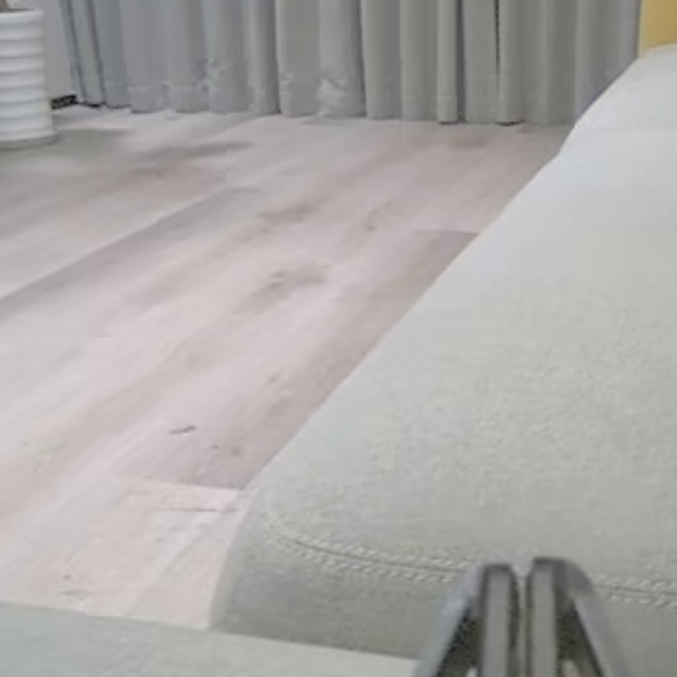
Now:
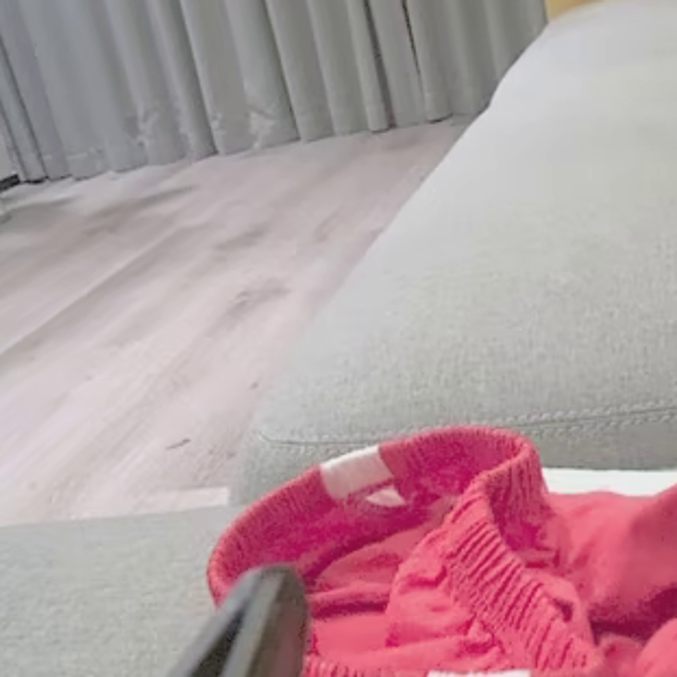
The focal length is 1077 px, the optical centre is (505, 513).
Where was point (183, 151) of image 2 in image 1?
[247, 104]
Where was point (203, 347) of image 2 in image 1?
[228, 325]
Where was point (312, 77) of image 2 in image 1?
[390, 54]
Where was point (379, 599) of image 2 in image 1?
out of view
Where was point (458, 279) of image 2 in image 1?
[513, 379]
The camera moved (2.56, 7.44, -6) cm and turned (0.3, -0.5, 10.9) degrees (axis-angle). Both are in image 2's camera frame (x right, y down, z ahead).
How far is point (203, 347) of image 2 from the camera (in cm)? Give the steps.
Match in image 1: (228, 325)
Lens distortion: small
Corrected for the turn = (228, 325) rotated by (-0.3, 0.5, -10.9) degrees = (208, 386)
Parallax in y = 386 − 347 = 39 px
Pixels from centre = 386 − 513 = -127 px
Depth = (focal length × move down − pixels from centre × move ahead) / parallax = (1077 × 7.44 − (-127) × (-6)) / 39 = (8012.88 − 762) / 39 = 7250.88 / 39 = 185.9 cm
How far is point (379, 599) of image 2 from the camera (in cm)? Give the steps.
Match in image 1: out of view, so can't triangulate
Estimated depth ≈ 29.6 cm
